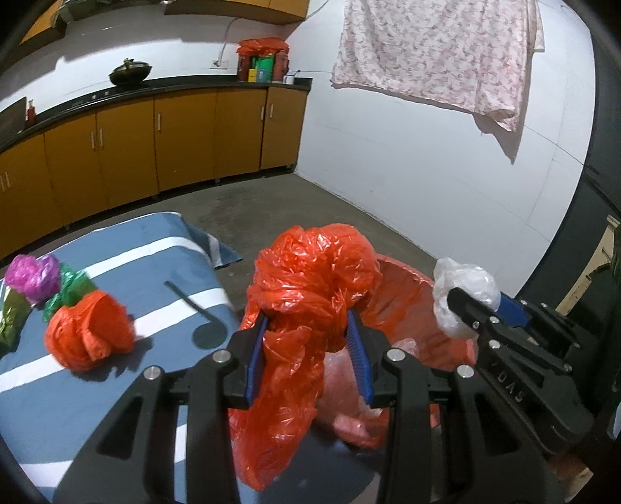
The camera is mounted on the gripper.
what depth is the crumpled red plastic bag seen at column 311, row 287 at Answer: about 11 centimeters
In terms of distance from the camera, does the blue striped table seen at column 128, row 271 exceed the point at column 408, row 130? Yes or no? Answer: no
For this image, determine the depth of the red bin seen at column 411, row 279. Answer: about 36 centimeters
